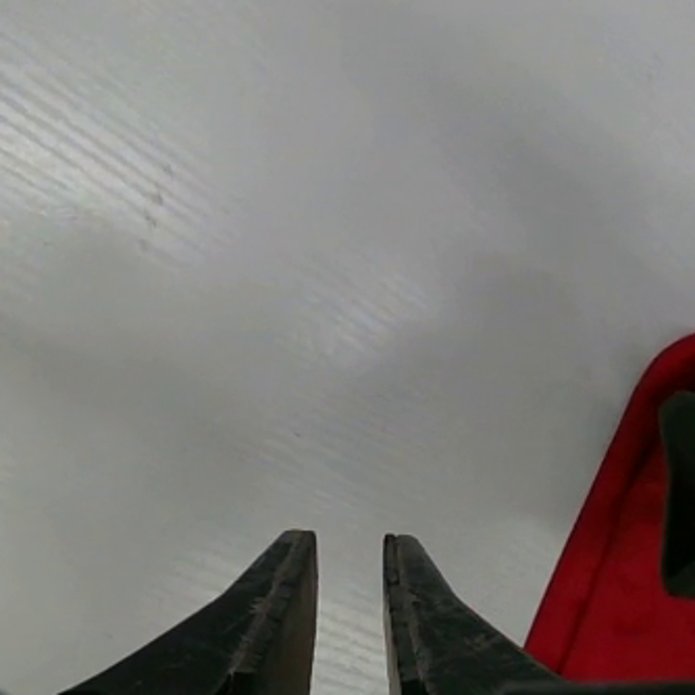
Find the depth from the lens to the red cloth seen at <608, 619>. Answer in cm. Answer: 33.6 cm.
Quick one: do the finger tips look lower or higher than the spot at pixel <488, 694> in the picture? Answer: Higher.
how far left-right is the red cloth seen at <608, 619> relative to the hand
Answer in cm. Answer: 10.0 cm to the right.
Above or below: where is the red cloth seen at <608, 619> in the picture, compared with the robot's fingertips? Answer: Below.
